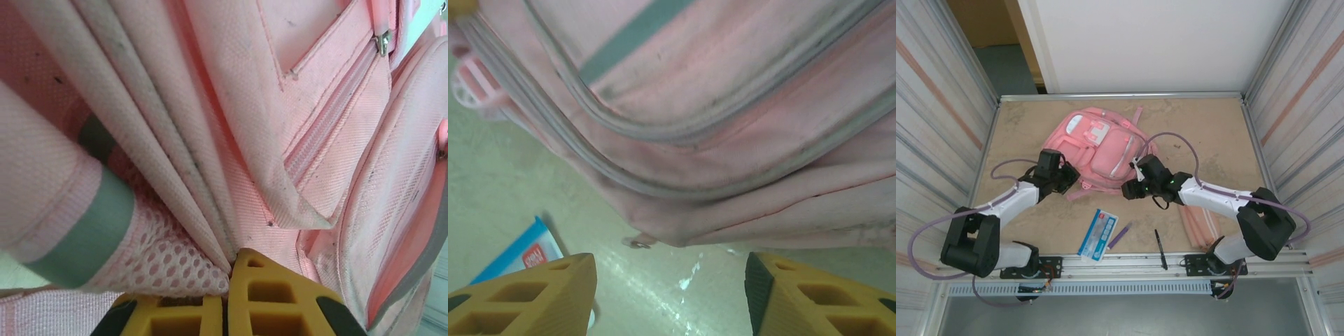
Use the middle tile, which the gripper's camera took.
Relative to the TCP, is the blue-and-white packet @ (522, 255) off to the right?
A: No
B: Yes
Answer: A
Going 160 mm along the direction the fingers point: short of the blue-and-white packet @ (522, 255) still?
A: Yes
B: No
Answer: B
